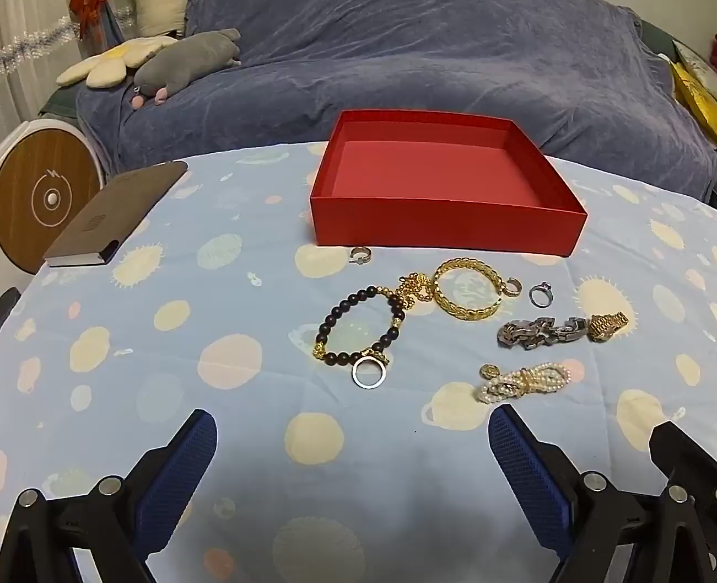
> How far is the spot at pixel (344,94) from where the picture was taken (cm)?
77.4 cm from the camera.
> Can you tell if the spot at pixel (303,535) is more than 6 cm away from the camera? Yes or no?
yes
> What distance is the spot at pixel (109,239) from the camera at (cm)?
Somewhere near 31.6 cm.
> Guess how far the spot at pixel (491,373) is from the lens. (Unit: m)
0.203 m, roughly.
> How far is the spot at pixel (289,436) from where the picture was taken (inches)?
Looks like 7.2 in.
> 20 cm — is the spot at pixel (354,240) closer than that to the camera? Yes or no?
no
